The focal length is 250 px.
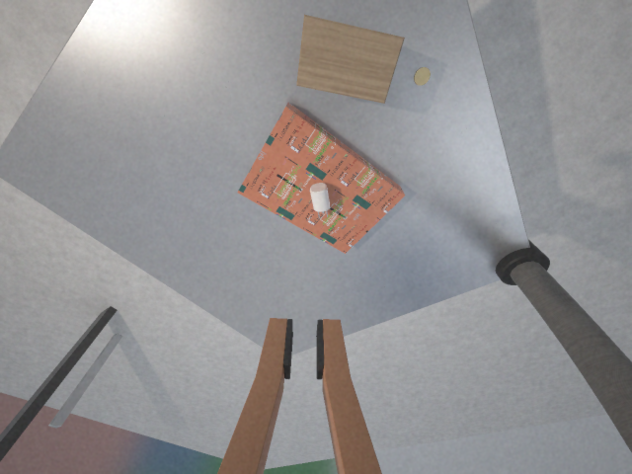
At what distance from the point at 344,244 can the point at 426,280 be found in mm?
233

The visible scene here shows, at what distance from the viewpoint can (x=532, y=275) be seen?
46.6 centimetres

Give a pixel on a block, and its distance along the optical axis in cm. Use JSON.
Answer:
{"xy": [347, 59], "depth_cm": 24.5}

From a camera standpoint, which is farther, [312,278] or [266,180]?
[312,278]

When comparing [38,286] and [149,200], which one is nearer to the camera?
[149,200]

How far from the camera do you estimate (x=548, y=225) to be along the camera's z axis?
132.6 cm

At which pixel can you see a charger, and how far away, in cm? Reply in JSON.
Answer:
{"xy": [320, 197], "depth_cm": 36.2}

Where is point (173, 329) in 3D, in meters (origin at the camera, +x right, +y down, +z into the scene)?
(-1.119, 0.724, 1.968)

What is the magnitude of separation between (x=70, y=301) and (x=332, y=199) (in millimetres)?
2299

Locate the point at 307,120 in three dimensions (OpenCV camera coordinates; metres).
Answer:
(-0.011, -0.156, 0.337)

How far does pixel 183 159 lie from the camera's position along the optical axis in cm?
39.7

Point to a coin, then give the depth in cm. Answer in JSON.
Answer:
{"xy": [422, 76], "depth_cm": 32.4}

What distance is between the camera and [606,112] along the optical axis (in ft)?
3.270

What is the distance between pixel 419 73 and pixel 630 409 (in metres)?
0.450

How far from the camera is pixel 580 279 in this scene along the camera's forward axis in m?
1.567

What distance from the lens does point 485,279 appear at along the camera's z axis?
55.0 centimetres

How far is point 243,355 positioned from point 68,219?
6.711 ft

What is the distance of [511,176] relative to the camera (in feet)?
1.329

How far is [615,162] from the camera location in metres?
1.118

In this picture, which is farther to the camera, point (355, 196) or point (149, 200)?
point (149, 200)

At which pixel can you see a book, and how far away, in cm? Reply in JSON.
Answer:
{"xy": [309, 164], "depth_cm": 36.5}
